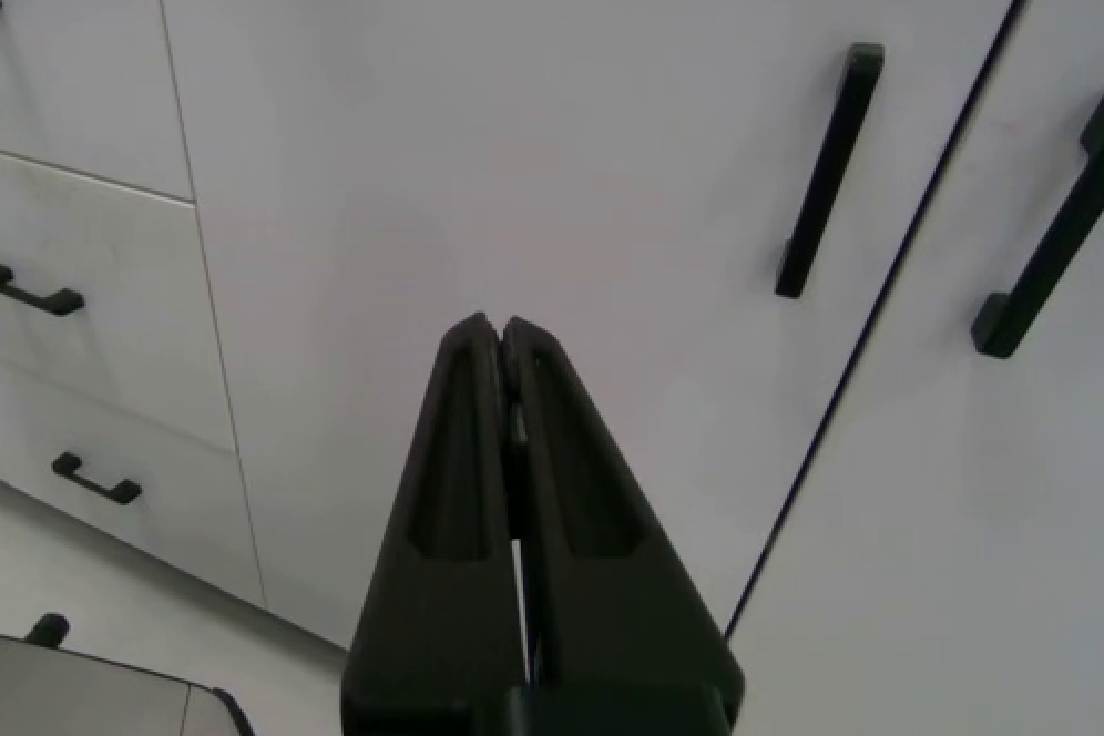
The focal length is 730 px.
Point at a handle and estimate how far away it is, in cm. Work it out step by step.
Pixel: (867, 56)
Endpoints: (787, 295), (870, 45)
Size in the image = sqrt((870 - 787)**2 + (295 - 45)**2) = 263 px
True size ~ 9.5 cm
Depth = focal length * true size / size in the image = 730 * 9.5 / 263 = 26.4 cm
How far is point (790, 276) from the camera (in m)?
0.291
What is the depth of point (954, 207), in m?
0.271
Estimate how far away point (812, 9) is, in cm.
26.1
